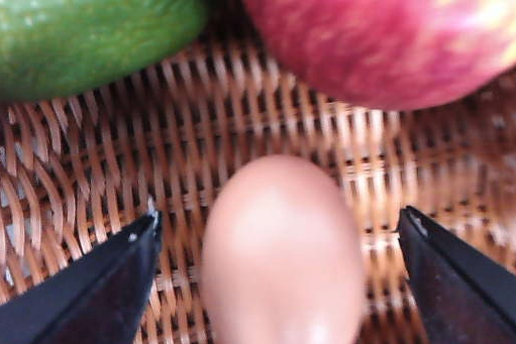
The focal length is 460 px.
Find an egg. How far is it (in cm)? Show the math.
Pixel: (283, 269)
Edges: (202, 255), (362, 255)
Apparent size = 362 - 202 = 160 px
True size ~ 4.1 cm
Distance = focal length * true size / apparent size = 460 * 4.1 / 160 = 11.8 cm
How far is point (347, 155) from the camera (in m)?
0.144
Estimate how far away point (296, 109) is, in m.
0.143
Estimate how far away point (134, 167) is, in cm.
14.6
